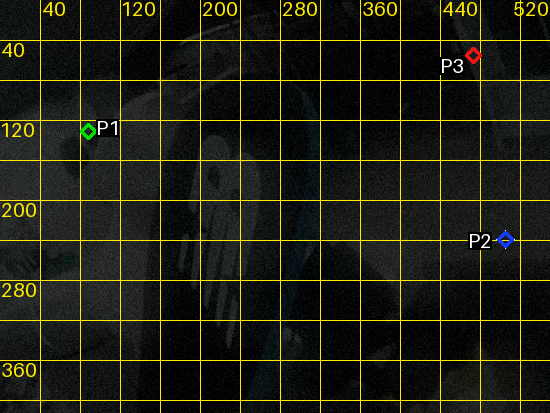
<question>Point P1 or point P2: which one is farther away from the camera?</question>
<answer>point P1</answer>
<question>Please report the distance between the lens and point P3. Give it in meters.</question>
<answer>about 2.27 meters</answer>
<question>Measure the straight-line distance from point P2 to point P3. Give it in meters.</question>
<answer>about 1.48 meters</answer>
